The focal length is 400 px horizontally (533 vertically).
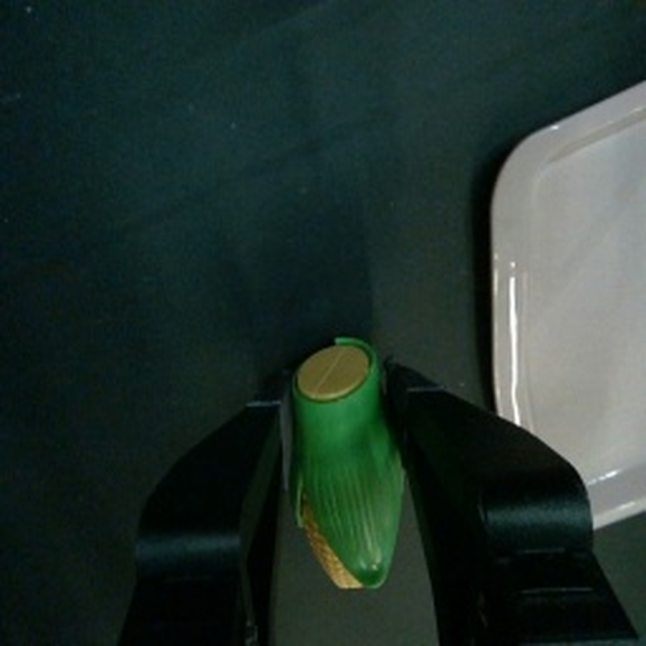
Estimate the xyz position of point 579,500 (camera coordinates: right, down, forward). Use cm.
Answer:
(4.7, 2.4, 7.3)

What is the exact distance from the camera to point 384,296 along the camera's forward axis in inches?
5.80

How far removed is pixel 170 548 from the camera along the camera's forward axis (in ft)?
0.23

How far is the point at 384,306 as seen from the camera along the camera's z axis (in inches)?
5.84

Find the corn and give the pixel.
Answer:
[341, 468]

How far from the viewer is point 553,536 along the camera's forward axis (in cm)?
7.2

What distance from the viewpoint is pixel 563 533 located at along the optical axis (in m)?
0.07

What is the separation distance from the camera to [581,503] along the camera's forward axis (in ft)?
0.24

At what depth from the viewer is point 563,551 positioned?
0.07 m

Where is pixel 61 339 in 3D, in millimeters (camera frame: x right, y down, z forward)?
(-96, 4, 144)

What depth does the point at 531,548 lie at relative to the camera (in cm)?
7.2
